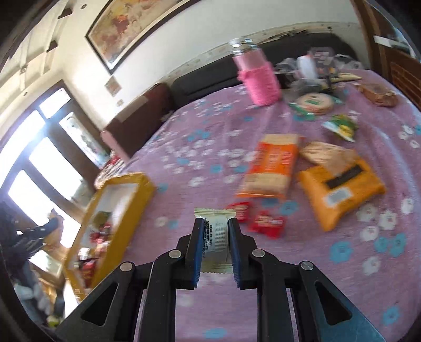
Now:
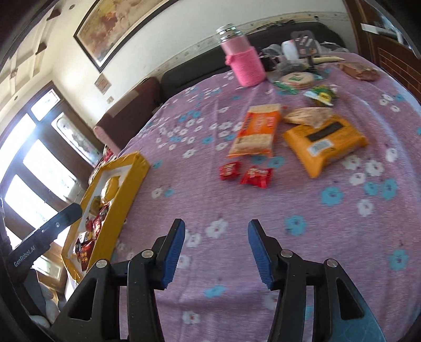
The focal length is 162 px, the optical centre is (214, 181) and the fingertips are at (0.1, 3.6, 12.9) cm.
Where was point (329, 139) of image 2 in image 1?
[347, 188]
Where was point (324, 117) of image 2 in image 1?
[345, 161]
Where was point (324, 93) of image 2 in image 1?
[345, 127]
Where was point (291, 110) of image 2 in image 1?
[308, 142]
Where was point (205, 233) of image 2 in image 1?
[210, 276]
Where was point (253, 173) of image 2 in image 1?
[263, 222]
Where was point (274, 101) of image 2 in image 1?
[290, 130]
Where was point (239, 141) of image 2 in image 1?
[251, 180]
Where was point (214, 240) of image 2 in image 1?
[219, 285]
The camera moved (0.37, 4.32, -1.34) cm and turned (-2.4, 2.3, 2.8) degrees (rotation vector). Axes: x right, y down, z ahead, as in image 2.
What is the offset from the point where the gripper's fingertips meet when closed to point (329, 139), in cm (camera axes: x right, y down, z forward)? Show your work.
Same point in image 1: (347, 188)
Lens distortion: too large to triangulate
Depth ≈ 15.0 cm
Right of the camera ≈ 13.3 cm
Down from the camera ≈ -4.8 cm
From the fingertips = (right, down, depth) - fingertips = (13.3, -4.8, 15.0) - (0.1, 3.6, 12.9) = (13.2, -8.4, 2.1) cm
Would the fingertips close on that exact spot? no
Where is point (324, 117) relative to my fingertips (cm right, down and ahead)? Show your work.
Same point in image 1: (345, 161)
Lens distortion: too large to triangulate
Depth ≈ 15.5 cm
Right of the camera ≈ 13.5 cm
Down from the camera ≈ -7.9 cm
From the fingertips = (right, down, depth) - fingertips = (13.5, -7.9, 15.5) - (0.1, 3.6, 12.9) = (13.4, -11.5, 2.6) cm
Would the fingertips close on that exact spot? no
